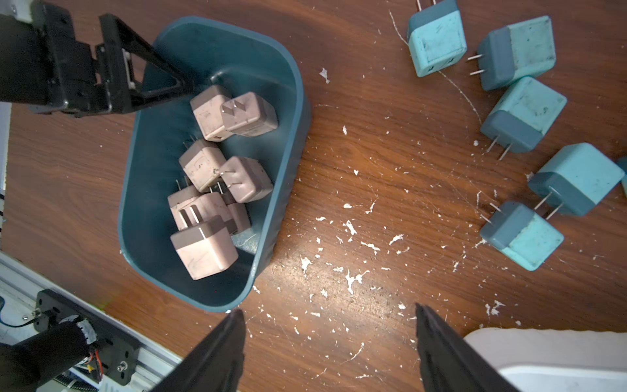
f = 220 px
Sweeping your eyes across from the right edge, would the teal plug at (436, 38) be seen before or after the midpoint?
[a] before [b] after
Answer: [a] before
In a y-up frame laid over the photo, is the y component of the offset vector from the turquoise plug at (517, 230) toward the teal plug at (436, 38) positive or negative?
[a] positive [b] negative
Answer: [a] positive
